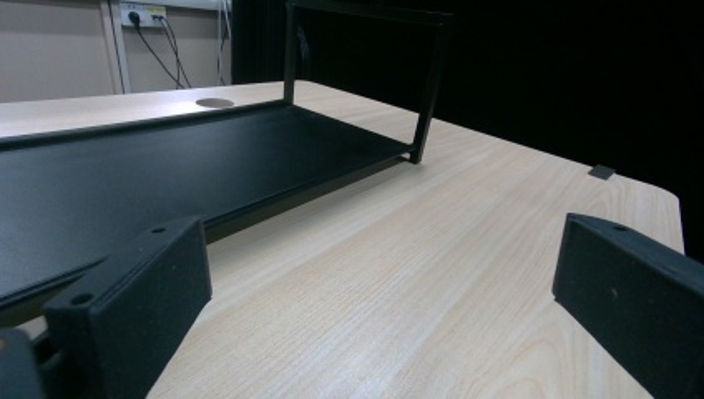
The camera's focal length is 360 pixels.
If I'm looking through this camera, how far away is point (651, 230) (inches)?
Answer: 12.2 inches.
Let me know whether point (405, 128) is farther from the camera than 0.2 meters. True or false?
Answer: True
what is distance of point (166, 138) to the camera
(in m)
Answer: Close to 0.328 meters.
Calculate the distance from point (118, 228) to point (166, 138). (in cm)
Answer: They're about 14.3 centimeters apart.
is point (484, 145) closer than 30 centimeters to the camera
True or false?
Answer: False
